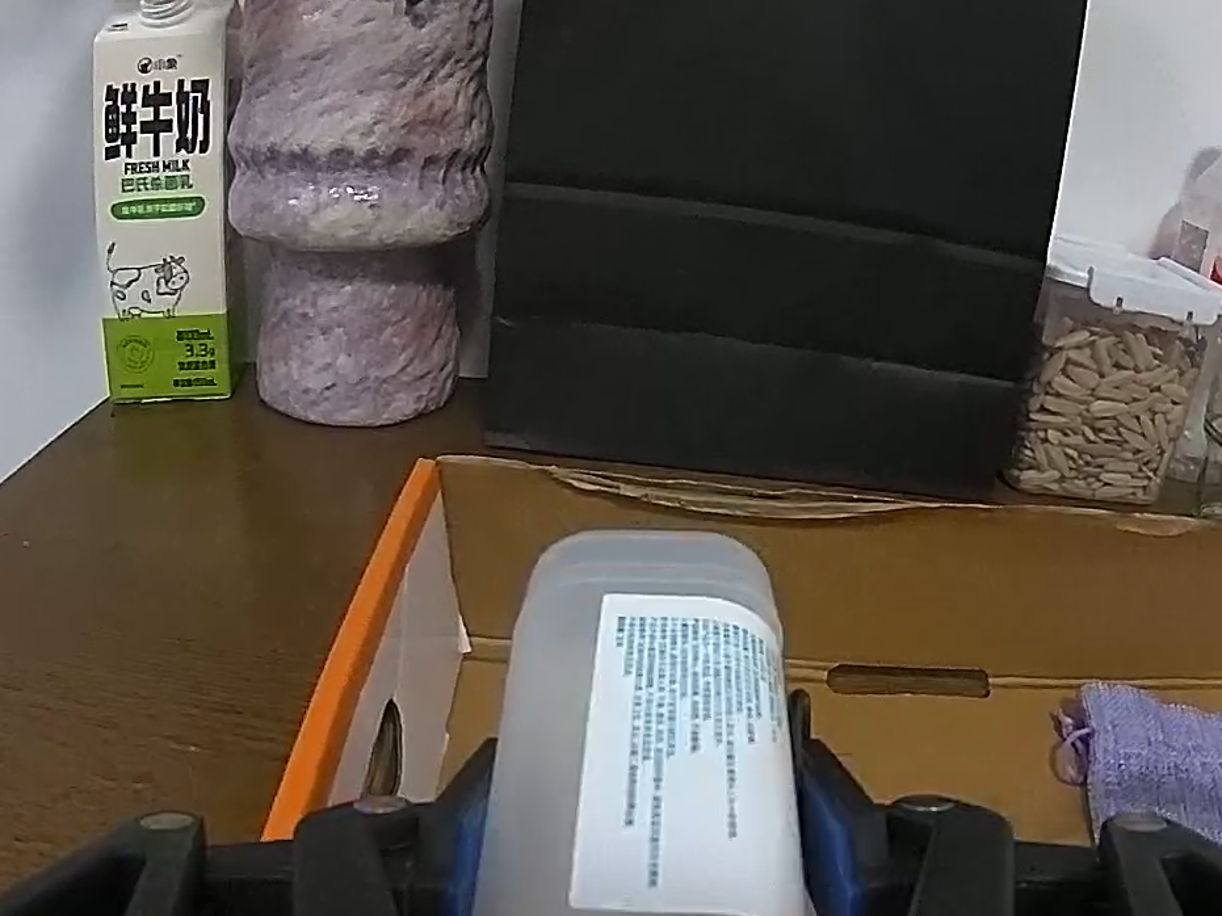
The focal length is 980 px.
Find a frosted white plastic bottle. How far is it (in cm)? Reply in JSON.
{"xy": [638, 893], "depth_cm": 10.1}
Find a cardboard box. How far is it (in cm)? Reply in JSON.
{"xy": [937, 633], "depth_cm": 32.4}
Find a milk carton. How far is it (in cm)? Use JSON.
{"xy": [164, 40], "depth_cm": 40.4}
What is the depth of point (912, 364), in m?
0.454
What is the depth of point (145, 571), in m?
0.345
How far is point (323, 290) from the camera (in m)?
0.450
